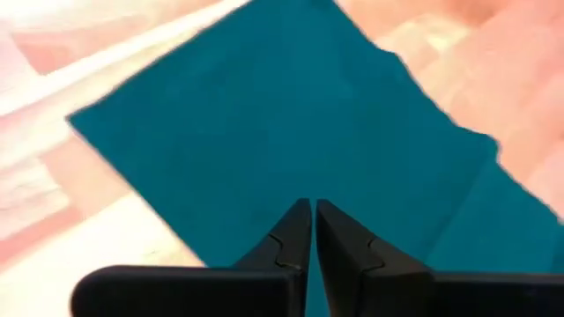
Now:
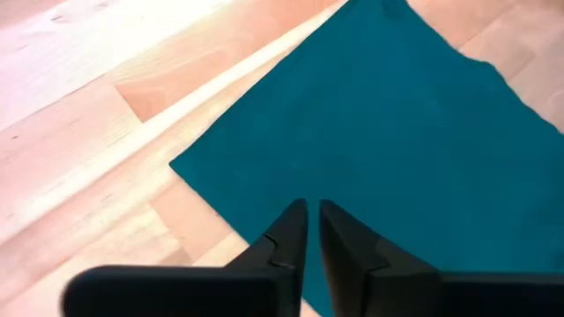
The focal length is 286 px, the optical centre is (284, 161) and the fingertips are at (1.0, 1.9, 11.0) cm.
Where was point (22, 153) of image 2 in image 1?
out of view
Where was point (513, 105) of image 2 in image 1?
[416, 95]
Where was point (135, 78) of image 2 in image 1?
[36, 30]
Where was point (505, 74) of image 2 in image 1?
[411, 67]
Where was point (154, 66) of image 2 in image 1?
[61, 20]
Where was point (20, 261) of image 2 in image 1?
out of view
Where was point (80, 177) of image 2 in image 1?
out of view
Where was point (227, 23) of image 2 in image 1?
out of view
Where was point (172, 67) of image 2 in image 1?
[82, 23]
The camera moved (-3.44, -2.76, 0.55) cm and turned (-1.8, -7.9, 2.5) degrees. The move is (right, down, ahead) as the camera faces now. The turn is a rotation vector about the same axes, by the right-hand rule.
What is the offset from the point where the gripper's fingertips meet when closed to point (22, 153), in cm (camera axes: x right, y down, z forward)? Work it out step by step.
Same point in image 1: out of view, so can't triangulate
Depth: about 17.3 cm
Right of the camera: about -16.1 cm
Down from the camera: about -0.5 cm
From the fingertips = (right, down, depth) - fingertips = (-16.1, -0.5, 17.3) - (1.0, 1.9, 11.0) = (-17.1, -2.4, 6.3) cm
If I closed now, would that point be between the fingertips? no
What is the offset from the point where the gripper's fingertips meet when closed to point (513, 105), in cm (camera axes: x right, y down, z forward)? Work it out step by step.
Same point in image 1: (416, 95)
Lens distortion: small
Without the rotation = (416, 95) rotated by (1.8, 7.9, -2.5) degrees = (465, 73)
Parallax in x = 465 - 513 = -48 px
Pixels from centre = 465 - 284 = 181 px
Depth = (focal length * move right - pixels from centre * move ahead) / parallax = (286 * (-3.44) - 181 * 0.55) / (-48) = (-983.84 - 99.55) / (-48) = -1083.39 / (-48) = 22.6 cm
Right of the camera: about 18.4 cm
Down from the camera: about -4.5 cm
From the fingertips = (right, down, depth) - fingertips = (18.4, -4.5, 22.6) - (1.0, 1.9, 11.0) = (17.4, -6.4, 11.6) cm
If I closed now, would that point be between the fingertips? no
